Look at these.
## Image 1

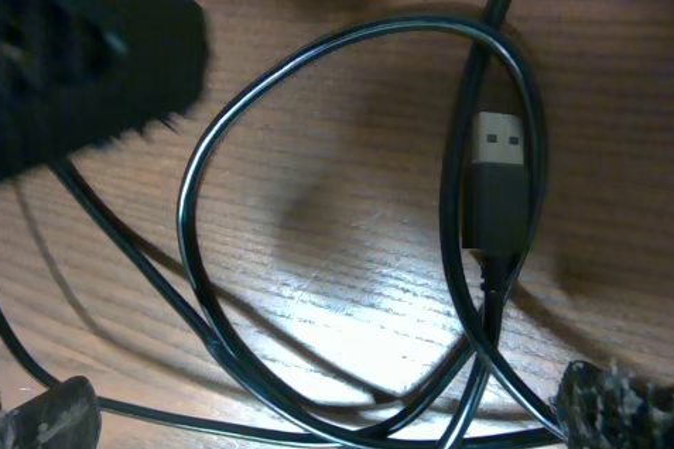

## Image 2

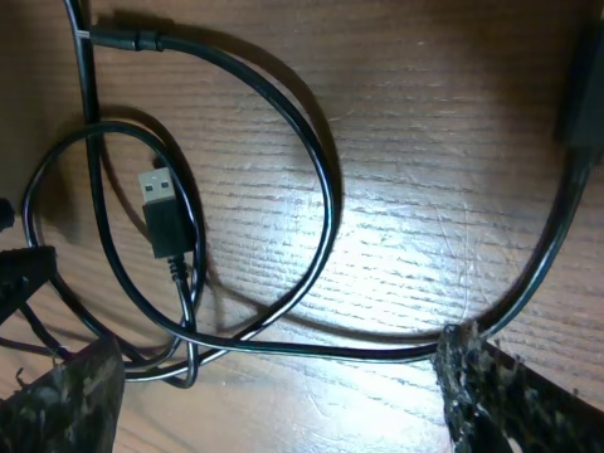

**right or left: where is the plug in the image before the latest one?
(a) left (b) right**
(b)

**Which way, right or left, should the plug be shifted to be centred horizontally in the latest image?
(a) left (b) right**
(b)

